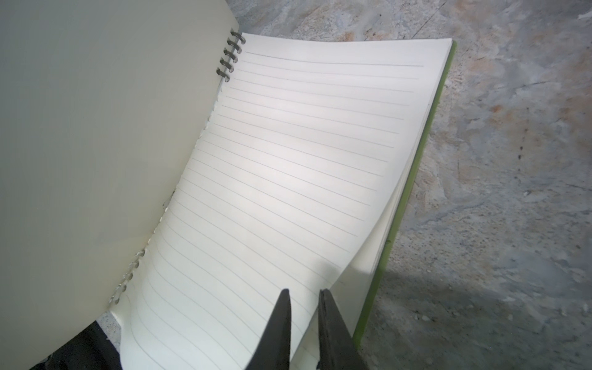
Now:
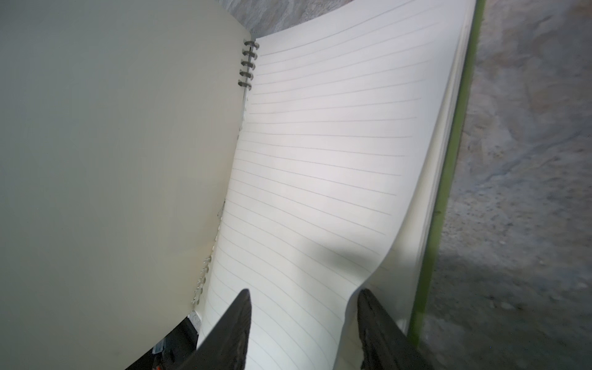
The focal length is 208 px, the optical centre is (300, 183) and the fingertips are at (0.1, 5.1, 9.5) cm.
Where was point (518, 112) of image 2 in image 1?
[451, 178]
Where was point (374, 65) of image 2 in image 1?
[357, 105]
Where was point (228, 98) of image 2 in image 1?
[204, 86]
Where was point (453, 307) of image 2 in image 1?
[389, 317]
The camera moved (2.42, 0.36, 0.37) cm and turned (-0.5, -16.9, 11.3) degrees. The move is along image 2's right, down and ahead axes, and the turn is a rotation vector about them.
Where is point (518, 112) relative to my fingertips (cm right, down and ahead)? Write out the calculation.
Match in image 1: (451, 178)
Lens distortion: small
Corrected for the turn = (451, 178) rotated by (0.5, 16.9, -11.3) degrees = (568, 127)
Parallax in x = 568 - 518 = 50 px
Pixels from centre = 568 - 300 = 268 px
Depth = (focal length * move right - pixels from centre * move ahead) / parallax = (208 * 2.42 - 268 * 0.37) / 50 = (503.36 - 99.16) / 50 = 404.2 / 50 = 8.1 cm
Right of the camera ~ 8.5 cm
Down from the camera ~ -2.6 cm
From the fingertips = (right, down, depth) - fingertips = (8.5, -2.6, 8.1) - (0.1, 5.1, 9.5) = (8.4, -7.7, -1.4) cm
Between the fingers? no
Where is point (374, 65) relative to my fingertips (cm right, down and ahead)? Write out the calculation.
Match in image 1: (357, 105)
Lens distortion: small
Corrected for the turn = (357, 105) rotated by (0.5, 16.9, -11.3) degrees = (411, 75)
Parallax in x = 411 - 374 = 37 px
Pixels from centre = 411 - 300 = 111 px
Depth = (focal length * move right - pixels from centre * move ahead) / parallax = (208 * 2.42 - 111 * 0.37) / 37 = (503.36 - 41.07) / 37 = 462.29 / 37 = 12.5 cm
Right of the camera ~ 4.4 cm
Down from the camera ~ -6.6 cm
From the fingertips = (right, down, depth) - fingertips = (4.4, -6.6, 12.5) - (0.1, 5.1, 9.5) = (4.3, -11.7, 3.0) cm
Between the fingers? no
